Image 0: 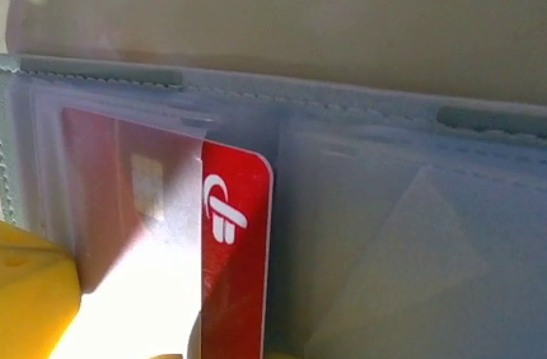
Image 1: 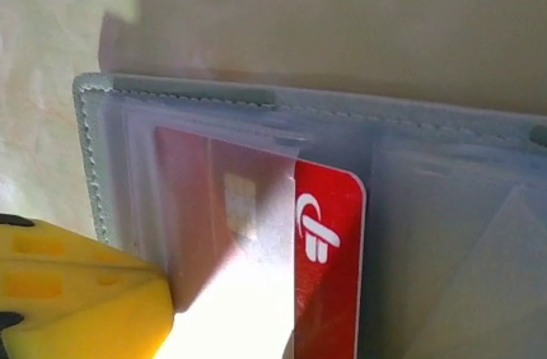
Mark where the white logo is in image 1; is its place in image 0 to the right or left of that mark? left
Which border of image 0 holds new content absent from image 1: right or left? right
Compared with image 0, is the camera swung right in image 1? no
